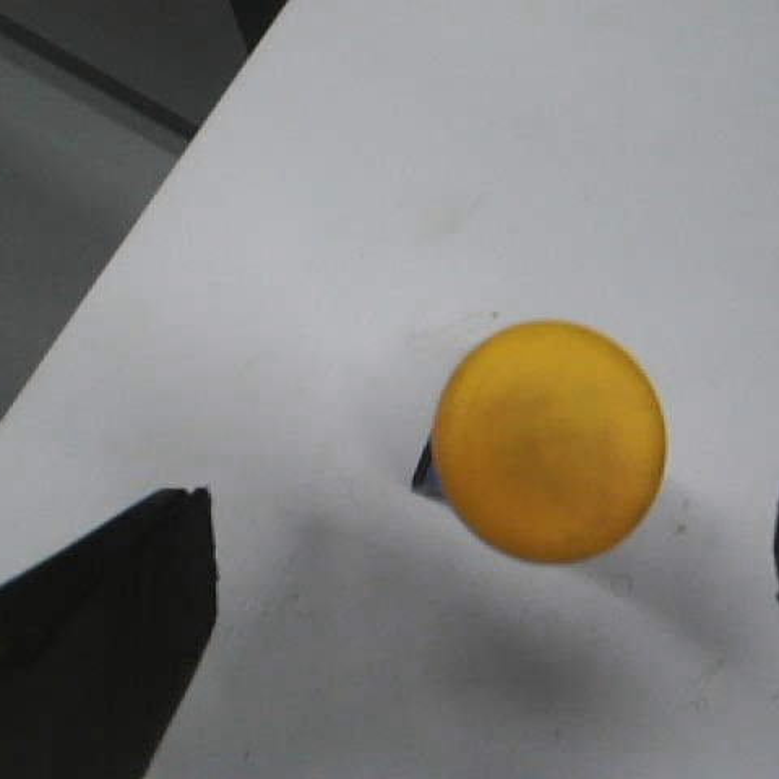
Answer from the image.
Question: 3 in wide hole, the yellow button @ (549,434) pass or not
A) Yes B) No
Answer: A

Question: Camera distance of the yellow button @ (549,434)?
A) 7.9 in B) 19.5 in C) 12.4 in D) 5.0 in
Answer: D

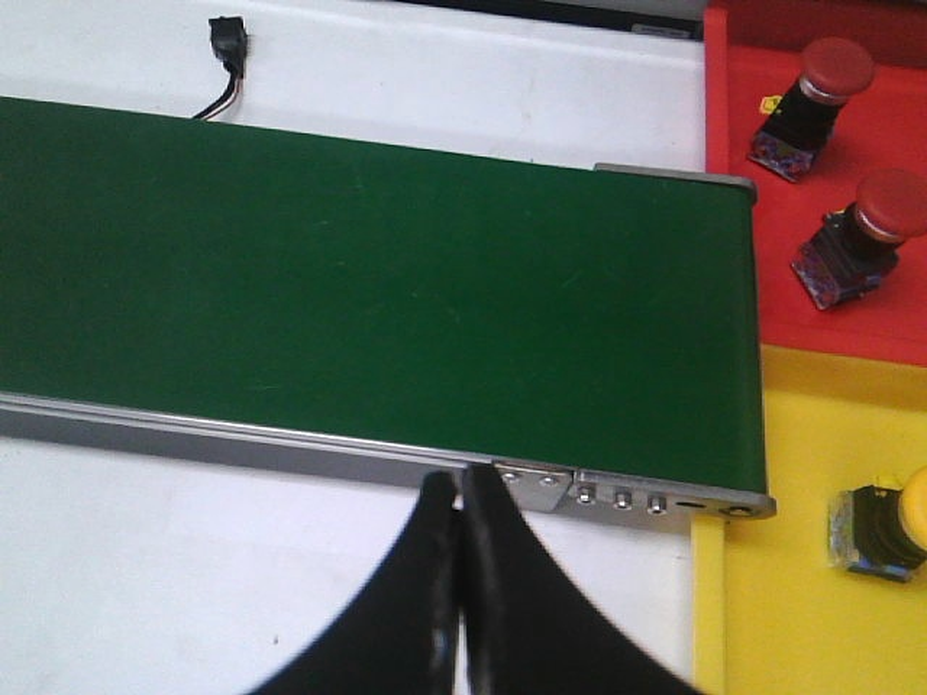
Question: 0.73 in wide hole, the red button @ (837,65) pass or not
A) Yes B) No
Answer: B

Question: Camera distance of the red tray @ (755,36)?
A) 18.4 in B) 8.6 in
Answer: A

